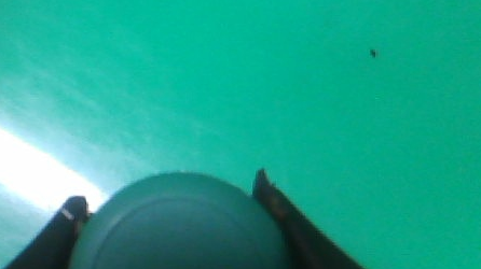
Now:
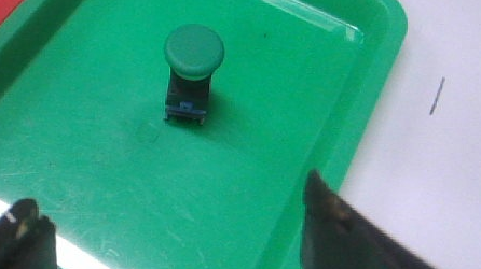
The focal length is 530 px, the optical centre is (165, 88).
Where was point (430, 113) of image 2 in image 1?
out of view
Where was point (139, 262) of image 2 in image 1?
out of view
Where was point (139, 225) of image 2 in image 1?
out of view
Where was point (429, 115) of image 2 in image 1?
out of view
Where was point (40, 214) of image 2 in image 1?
on the gripper
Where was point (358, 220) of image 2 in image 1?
on the gripper
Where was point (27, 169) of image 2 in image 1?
out of view
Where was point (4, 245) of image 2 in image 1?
on the gripper
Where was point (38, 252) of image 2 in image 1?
on the gripper
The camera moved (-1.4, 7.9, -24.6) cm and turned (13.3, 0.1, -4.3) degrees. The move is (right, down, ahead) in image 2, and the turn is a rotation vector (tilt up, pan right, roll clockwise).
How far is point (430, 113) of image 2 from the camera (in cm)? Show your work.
Same point in image 1: out of view, so can't triangulate
Estimated depth ~ 39.8 cm
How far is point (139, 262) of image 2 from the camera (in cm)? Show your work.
Same point in image 1: out of view, so can't triangulate
Estimated depth ~ 33.2 cm
